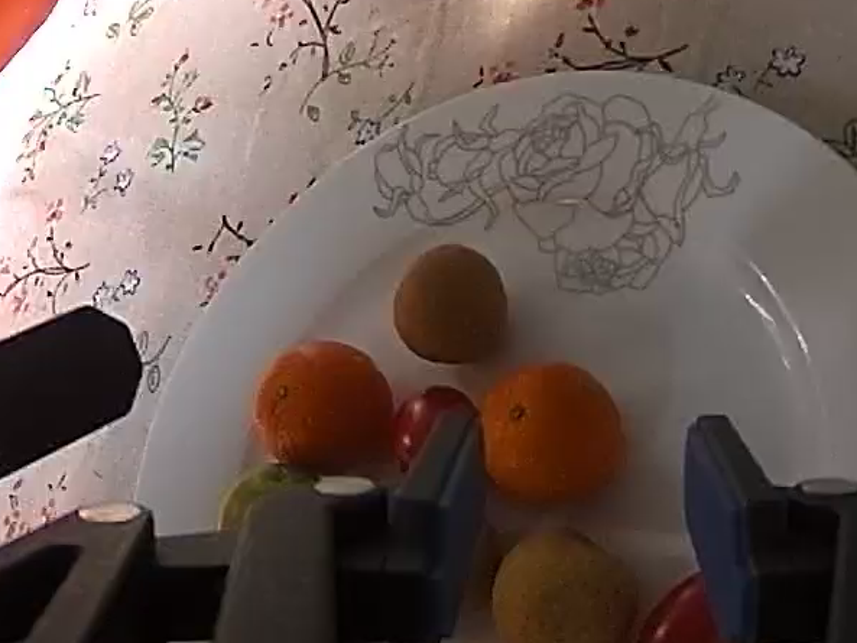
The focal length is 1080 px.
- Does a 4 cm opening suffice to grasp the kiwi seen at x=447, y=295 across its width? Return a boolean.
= true
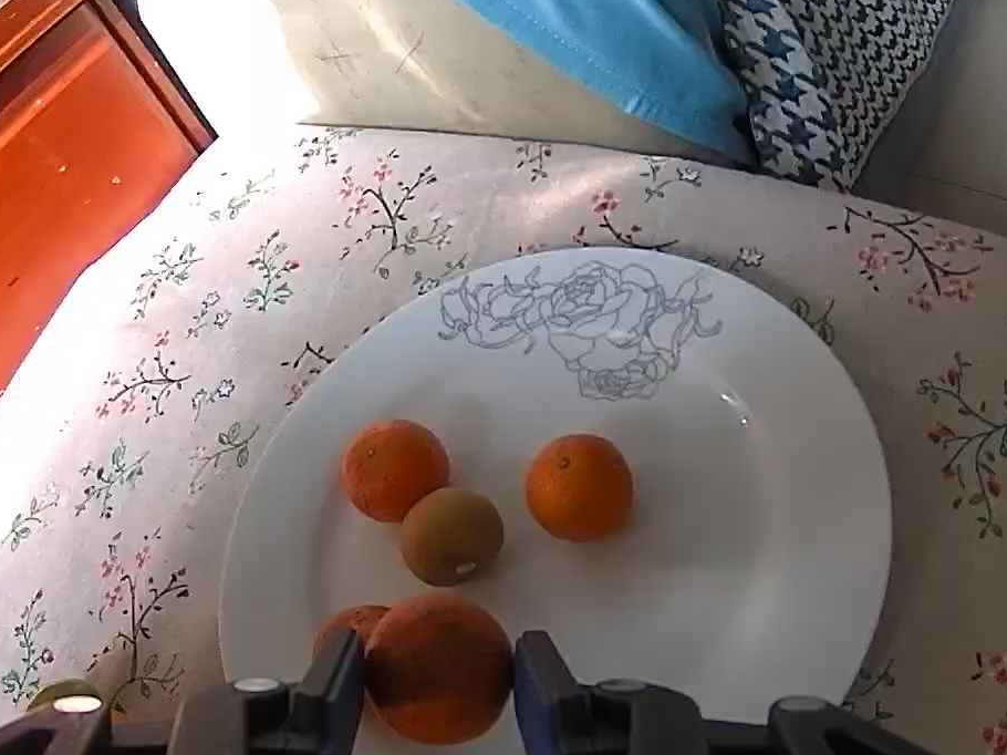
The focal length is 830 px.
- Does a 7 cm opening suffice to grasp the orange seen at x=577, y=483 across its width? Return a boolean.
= true
